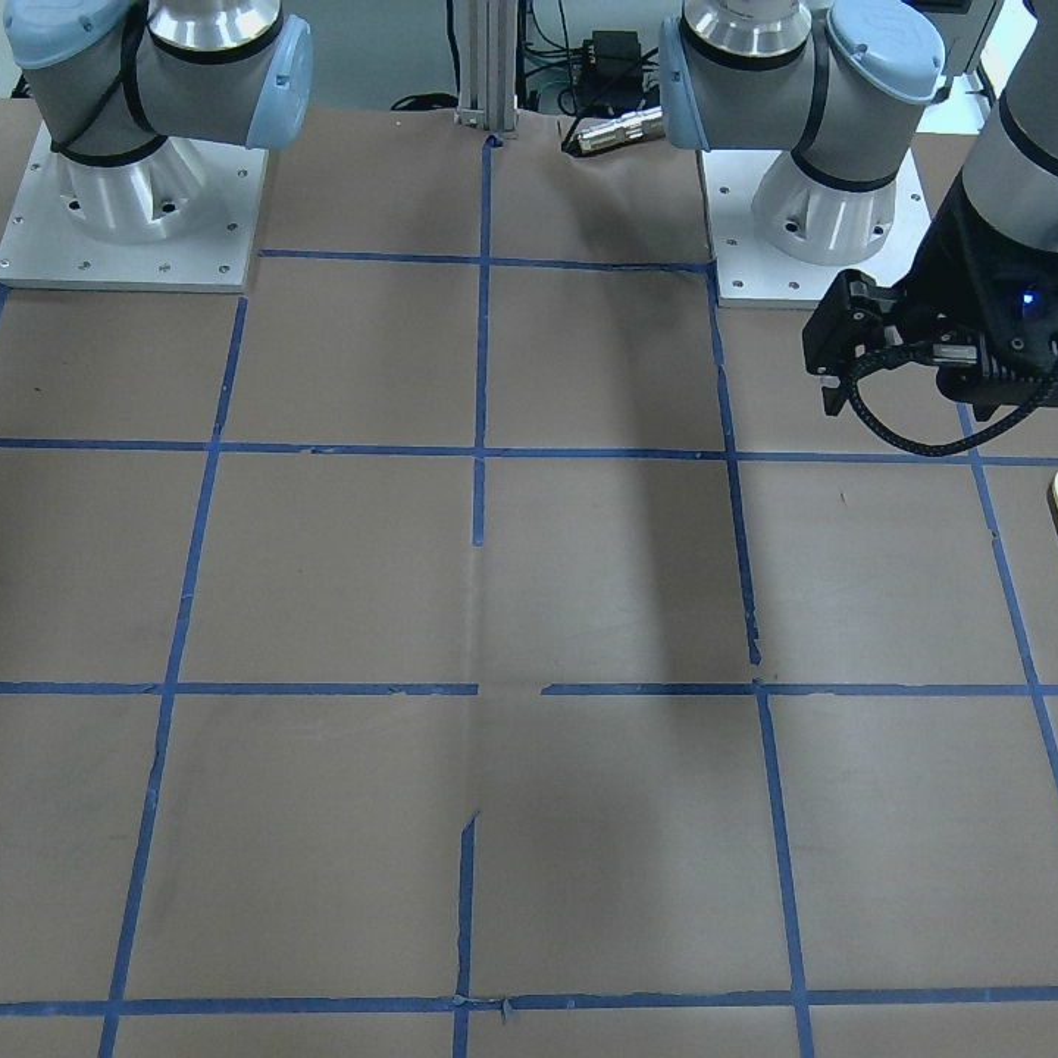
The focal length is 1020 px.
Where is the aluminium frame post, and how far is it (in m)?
(487, 78), 1.137 m
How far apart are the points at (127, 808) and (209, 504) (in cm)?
27.7
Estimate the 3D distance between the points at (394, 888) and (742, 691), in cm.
32.3
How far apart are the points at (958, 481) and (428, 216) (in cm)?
61.6
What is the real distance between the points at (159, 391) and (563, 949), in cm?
63.5
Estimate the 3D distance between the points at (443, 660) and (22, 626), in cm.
35.6
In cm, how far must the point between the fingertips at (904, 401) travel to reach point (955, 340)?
8.9
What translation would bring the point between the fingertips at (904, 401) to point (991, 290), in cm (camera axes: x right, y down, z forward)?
-1.7, -2.8, -16.5
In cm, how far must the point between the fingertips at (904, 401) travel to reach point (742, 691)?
32.7
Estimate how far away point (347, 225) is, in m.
1.106
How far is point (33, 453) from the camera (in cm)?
94.6
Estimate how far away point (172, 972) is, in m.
0.736
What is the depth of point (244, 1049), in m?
0.714
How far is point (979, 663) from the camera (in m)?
0.885
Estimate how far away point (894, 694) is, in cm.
86.8
